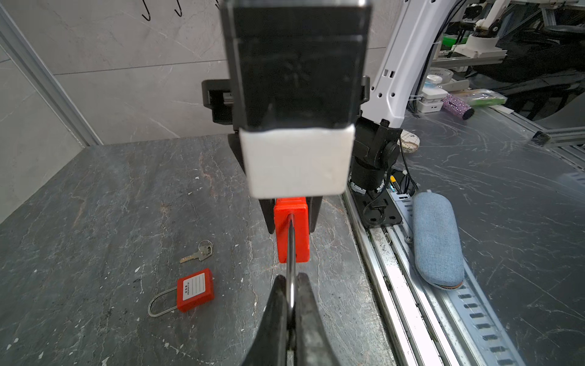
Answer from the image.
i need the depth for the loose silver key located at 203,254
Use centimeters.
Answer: about 34.8 centimeters
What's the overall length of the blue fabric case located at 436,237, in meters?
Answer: about 0.157 meters
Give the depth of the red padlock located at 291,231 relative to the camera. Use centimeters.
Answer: about 11.1 centimeters
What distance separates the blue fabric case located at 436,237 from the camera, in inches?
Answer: about 12.3 inches
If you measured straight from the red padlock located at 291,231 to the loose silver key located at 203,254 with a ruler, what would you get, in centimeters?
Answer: about 29.8 centimeters
